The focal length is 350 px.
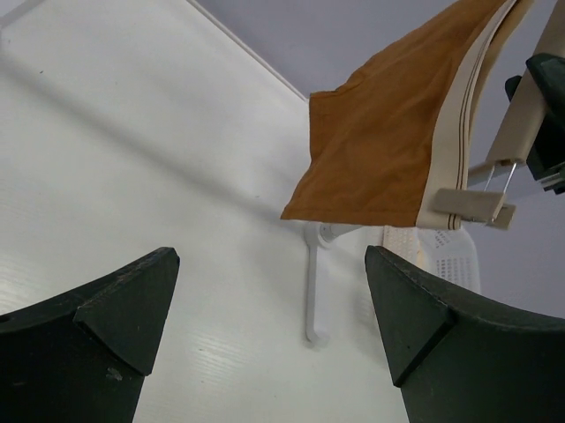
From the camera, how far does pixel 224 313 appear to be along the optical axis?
0.45 meters

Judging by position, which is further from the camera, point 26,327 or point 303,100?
point 303,100

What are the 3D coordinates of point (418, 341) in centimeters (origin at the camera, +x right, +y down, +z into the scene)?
(3.7, 3.5, 9.5)

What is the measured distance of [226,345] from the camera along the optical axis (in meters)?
0.43

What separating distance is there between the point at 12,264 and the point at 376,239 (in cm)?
61.8

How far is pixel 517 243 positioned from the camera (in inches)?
32.02

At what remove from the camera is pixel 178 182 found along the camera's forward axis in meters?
0.46

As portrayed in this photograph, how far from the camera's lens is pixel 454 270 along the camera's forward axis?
816 mm

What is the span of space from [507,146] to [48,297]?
0.42 metres

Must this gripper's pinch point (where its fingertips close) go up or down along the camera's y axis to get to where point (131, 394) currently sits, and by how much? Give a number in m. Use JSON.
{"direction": "down", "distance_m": 0.040}

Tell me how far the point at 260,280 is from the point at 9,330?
1.456 ft

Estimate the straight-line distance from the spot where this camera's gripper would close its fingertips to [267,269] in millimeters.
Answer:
374

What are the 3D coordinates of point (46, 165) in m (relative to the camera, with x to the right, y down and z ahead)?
(-0.253, -0.054, 0.362)

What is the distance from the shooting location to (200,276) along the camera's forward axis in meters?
0.44

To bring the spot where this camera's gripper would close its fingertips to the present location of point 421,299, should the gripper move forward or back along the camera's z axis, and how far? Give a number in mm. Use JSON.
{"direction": "back", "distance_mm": 57}

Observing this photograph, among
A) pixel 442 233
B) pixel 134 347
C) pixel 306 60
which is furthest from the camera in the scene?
pixel 442 233

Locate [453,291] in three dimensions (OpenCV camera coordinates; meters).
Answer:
(0.045, 0.020, 0.093)

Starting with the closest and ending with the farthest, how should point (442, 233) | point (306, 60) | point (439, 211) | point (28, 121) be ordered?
point (439, 211) → point (28, 121) → point (306, 60) → point (442, 233)

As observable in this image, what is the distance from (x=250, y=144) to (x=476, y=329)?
0.54m

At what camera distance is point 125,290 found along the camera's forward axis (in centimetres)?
10.3

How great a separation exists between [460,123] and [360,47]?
430 millimetres

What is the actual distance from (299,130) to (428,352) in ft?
2.05

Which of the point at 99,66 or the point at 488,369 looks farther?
the point at 99,66

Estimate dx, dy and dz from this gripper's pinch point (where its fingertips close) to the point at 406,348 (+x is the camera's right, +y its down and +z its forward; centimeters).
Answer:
(4.3, 2.4, -4.4)

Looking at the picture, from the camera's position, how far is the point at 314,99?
43.3 cm

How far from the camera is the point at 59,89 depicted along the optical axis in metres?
0.40

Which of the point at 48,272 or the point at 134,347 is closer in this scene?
the point at 134,347
